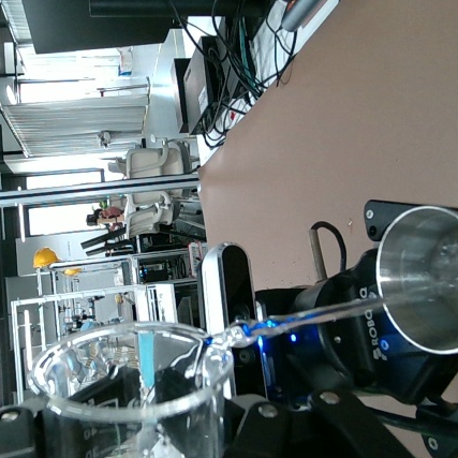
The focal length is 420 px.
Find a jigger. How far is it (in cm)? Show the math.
Pixel: (440, 282)
Edge pixels: (447, 208), (447, 353)
Apparent size = 353 - 208 = 145 px
True size ≈ 5.1 cm
Depth = focal length * true size / apparent size = 420 * 5.1 / 145 = 14.8 cm
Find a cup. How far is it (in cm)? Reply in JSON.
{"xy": [134, 387], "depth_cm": 13.1}
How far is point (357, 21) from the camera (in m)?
0.52
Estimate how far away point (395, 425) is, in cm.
24.0
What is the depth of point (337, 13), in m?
0.56
